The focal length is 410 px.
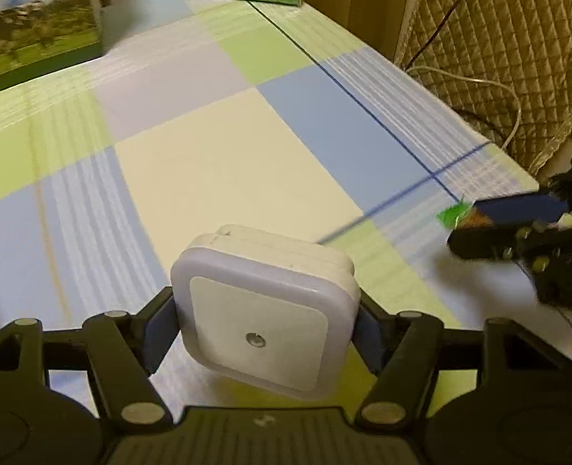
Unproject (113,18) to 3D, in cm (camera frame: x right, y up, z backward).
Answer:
(-22.4, 27.7, -45.0)

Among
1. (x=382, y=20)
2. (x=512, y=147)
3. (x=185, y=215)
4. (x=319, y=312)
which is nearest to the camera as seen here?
(x=319, y=312)

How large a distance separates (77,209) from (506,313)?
0.332 metres

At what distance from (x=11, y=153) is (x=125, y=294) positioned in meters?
0.199

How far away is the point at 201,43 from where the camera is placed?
41.6cm

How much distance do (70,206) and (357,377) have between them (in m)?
0.247

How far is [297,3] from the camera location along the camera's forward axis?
45.8cm

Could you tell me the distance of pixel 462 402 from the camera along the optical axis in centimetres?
6.3

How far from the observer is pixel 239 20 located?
445 mm

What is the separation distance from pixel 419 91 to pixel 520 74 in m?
0.416

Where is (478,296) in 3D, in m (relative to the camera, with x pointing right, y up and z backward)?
(0.137, -0.048, -0.269)

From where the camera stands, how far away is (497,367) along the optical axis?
7.3cm

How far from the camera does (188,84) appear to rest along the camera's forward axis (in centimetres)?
37.6

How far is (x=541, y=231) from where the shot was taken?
157mm

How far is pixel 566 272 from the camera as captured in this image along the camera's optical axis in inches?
5.15

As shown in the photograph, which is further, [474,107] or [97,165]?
[474,107]

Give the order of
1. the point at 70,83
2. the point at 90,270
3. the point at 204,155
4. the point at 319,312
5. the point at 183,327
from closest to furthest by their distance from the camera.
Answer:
the point at 319,312, the point at 183,327, the point at 90,270, the point at 204,155, the point at 70,83

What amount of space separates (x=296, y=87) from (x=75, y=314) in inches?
11.05

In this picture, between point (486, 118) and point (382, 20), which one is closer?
point (486, 118)

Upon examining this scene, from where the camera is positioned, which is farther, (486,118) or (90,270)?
(486,118)

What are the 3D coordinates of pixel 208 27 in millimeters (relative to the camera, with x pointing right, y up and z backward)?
(-90, 239, -433)

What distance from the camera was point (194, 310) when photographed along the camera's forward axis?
5.16 inches

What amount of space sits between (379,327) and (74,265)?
0.239m
